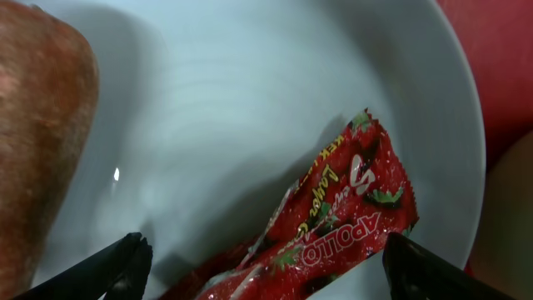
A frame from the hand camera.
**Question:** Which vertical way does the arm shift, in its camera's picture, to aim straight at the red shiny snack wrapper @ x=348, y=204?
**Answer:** Nudge it up.

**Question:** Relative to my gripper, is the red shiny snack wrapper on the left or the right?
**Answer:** That's right.

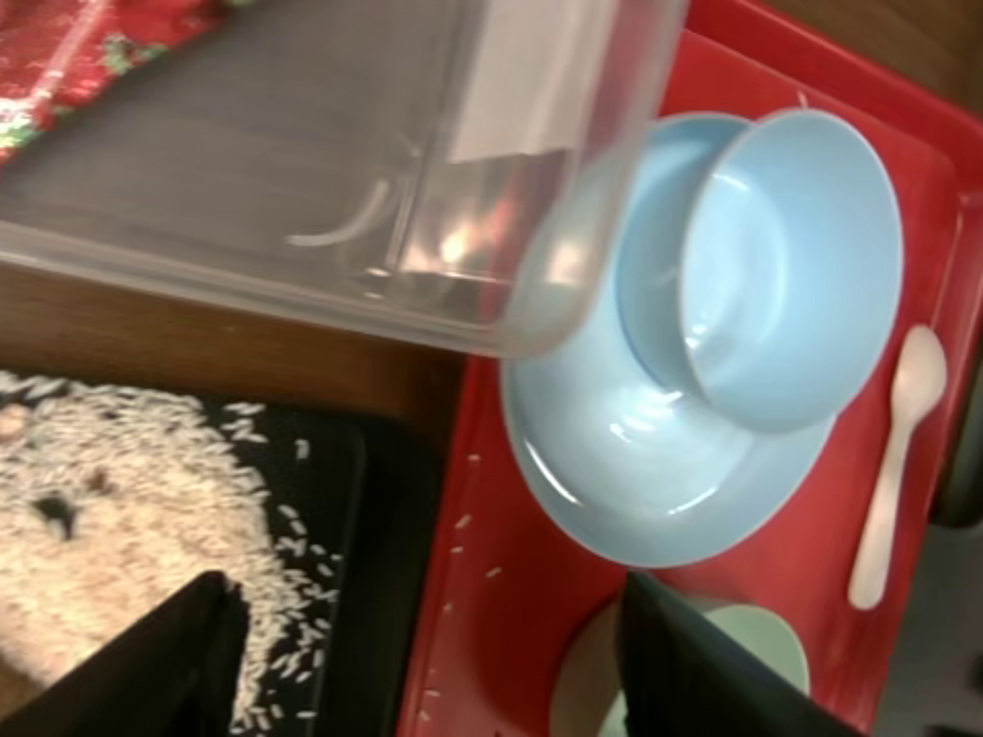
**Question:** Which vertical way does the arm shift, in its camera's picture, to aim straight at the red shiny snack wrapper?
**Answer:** Nudge it up.

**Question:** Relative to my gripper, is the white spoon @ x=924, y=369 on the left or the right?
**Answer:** That's right.

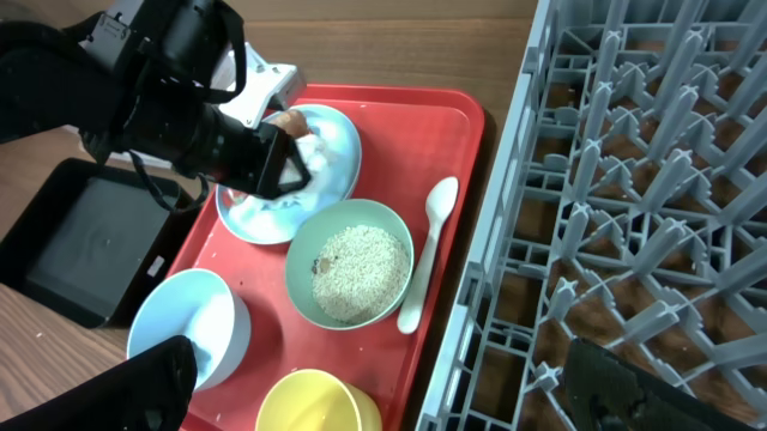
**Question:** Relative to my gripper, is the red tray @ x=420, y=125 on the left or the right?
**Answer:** That's right.

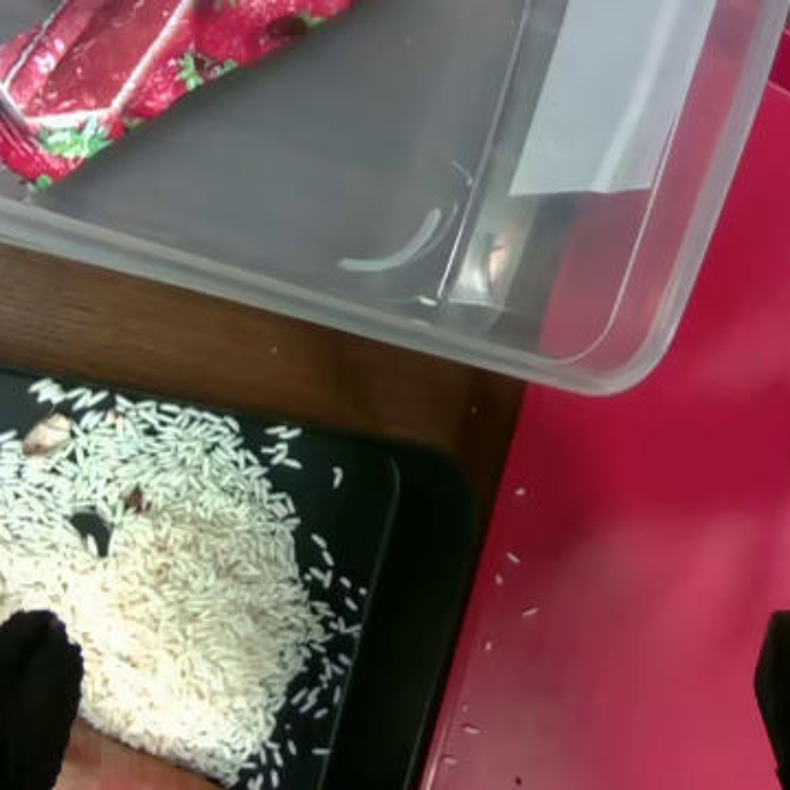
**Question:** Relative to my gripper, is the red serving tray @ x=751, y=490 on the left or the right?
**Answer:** That's right.

